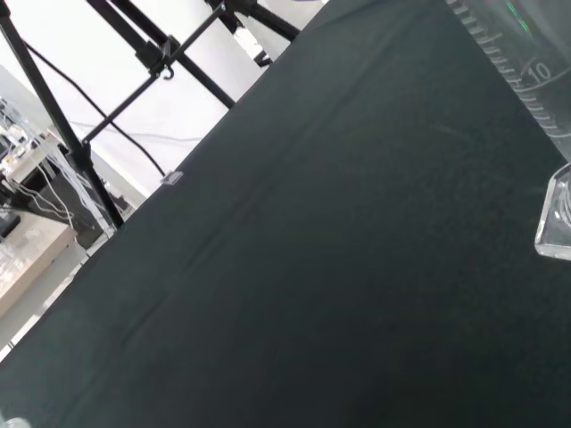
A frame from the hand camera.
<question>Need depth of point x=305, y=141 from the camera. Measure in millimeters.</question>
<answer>435 millimetres</answer>
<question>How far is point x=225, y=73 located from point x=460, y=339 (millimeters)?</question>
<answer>2633 millimetres</answer>
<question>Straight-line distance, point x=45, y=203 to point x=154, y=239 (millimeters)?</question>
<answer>3271 millimetres</answer>
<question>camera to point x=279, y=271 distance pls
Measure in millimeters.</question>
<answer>319 millimetres</answer>
